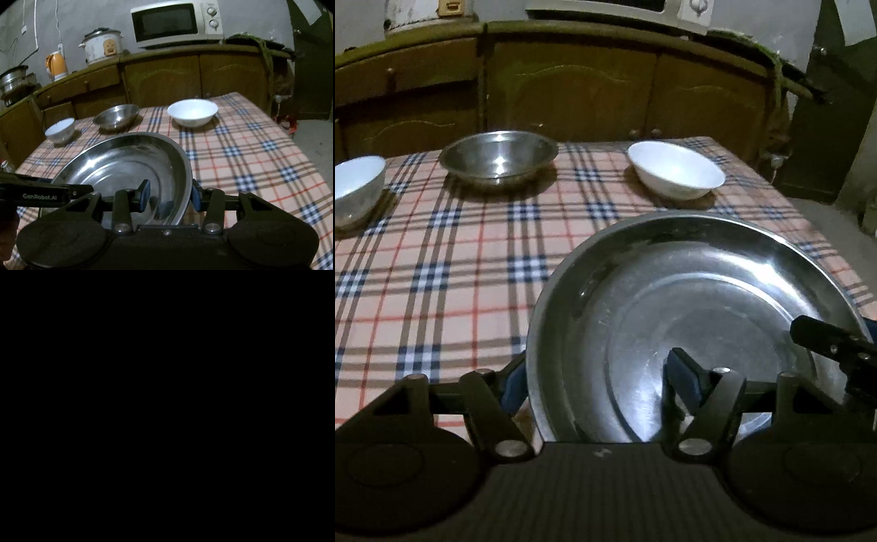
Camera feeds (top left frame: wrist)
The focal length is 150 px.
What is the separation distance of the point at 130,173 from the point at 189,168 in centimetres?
9.3

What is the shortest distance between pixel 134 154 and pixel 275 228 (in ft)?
0.641

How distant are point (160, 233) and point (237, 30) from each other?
1344mm

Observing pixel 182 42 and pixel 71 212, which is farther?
pixel 182 42

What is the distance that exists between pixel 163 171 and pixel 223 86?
0.665 metres

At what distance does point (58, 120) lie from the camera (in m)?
0.898

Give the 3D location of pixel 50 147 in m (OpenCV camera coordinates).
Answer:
(-0.461, 0.007, 0.489)

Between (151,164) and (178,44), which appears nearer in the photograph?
(151,164)

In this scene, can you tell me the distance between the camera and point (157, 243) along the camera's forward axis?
0.164 ft

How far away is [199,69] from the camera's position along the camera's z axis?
663 mm

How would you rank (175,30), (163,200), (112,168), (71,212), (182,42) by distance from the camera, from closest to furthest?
(71,212), (163,200), (112,168), (175,30), (182,42)

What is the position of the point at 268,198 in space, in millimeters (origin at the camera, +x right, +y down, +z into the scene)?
(168, 88, 206)

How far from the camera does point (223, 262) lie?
0.038 meters

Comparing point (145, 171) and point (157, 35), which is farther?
point (157, 35)

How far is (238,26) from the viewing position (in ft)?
2.752

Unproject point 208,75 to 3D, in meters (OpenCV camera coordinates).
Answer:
(0.202, -0.337, 0.672)

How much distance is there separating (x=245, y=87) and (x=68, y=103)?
1029 mm

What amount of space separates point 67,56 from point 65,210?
161.7 cm

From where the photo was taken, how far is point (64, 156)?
0.419 metres

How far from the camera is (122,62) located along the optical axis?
680 millimetres

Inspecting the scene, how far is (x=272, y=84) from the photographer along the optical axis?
65.3 centimetres

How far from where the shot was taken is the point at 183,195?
0.121m

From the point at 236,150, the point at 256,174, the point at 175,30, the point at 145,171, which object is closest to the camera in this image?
the point at 145,171
